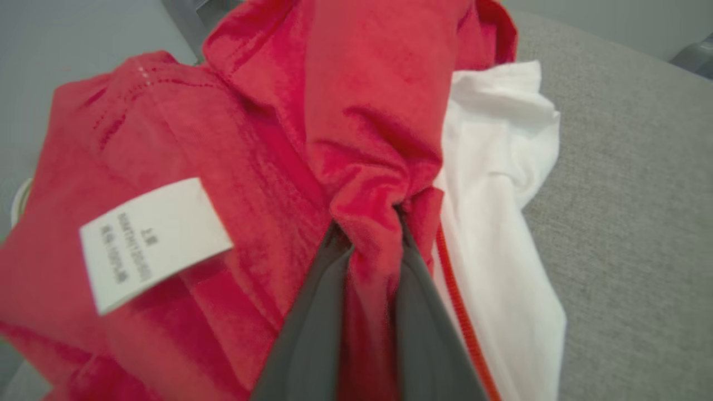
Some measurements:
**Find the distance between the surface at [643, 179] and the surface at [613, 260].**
0.047 m.

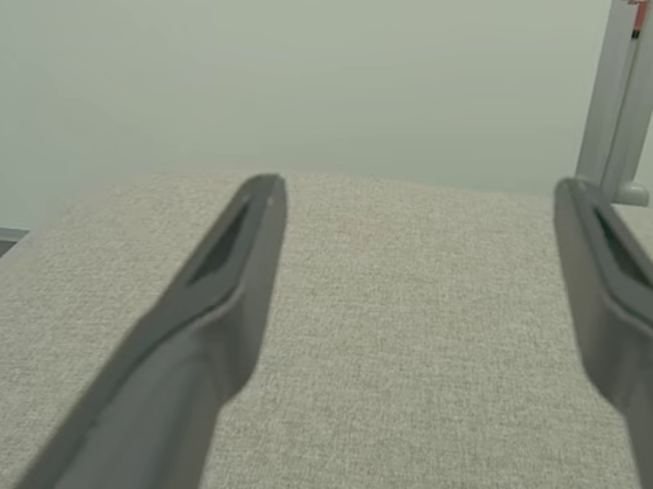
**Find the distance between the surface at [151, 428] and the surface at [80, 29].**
0.835 m.

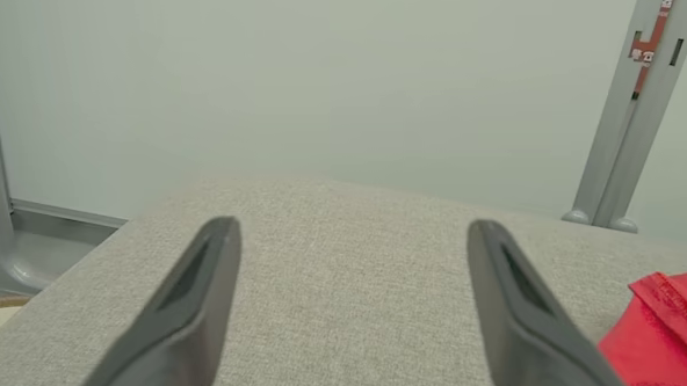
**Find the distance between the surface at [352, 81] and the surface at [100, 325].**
0.569 m.

